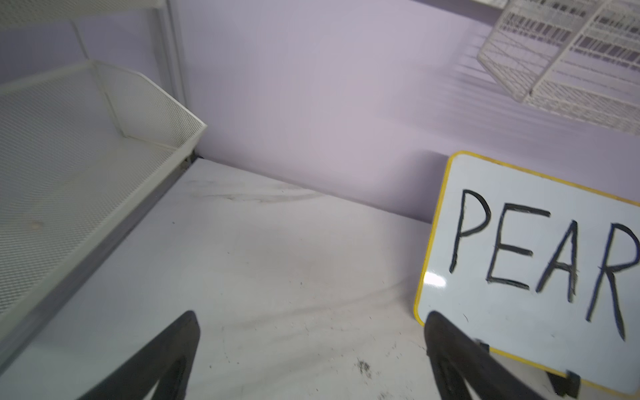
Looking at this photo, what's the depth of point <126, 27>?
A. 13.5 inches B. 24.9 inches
A.
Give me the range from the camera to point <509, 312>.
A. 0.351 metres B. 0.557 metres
A.
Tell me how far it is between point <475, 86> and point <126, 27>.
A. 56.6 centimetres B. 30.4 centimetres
A.
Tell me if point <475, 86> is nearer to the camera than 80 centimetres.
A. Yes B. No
A.
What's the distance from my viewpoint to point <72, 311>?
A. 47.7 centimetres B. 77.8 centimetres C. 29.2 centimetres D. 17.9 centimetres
C.
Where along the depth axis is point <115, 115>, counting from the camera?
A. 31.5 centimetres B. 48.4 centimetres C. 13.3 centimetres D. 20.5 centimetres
A.
